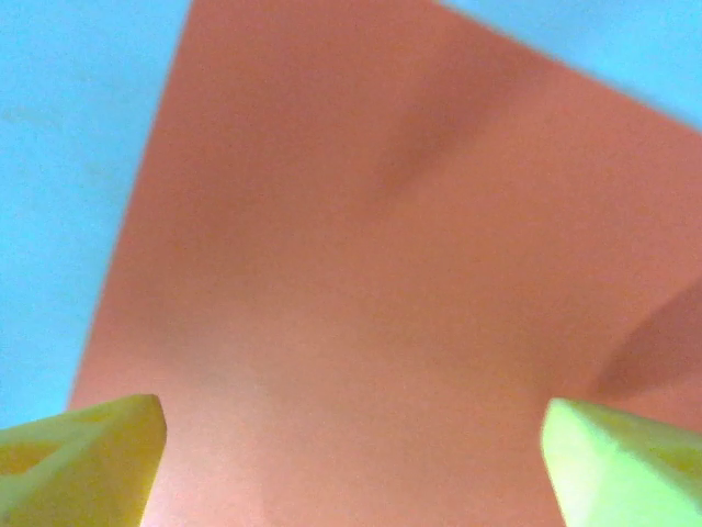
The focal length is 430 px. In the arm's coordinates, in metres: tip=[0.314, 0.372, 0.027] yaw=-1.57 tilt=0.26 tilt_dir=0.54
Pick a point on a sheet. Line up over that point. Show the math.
Sheet: pixel (362, 253)
Where the gripper would land: (360, 395)
Offset right in the image ≈ 0.000 m
Offset up in the image ≈ 0.036 m
Image right, in the arm's axes = (cos(yaw), sin(yaw)) = (cos(-1.57), sin(-1.57)) = (0.001, -1.000)
Image up, in the arm's axes = (-sin(yaw), cos(yaw)) = (1.000, 0.001)
Move = offset right × image right + offset up × image up = 0.000 × (0.001, -1.000) + 0.036 × (1.000, 0.001) = (0.036, 0.000) m
New position = tip + move = (0.314, 0.372) + (0.036, 0.000) = (0.350, 0.372) m
Length of the move = √(0.036² + 0.000²) = 0.036 m
Lined up before moving (within 0.02 m)? 0.036 ≥ 0.02, so no
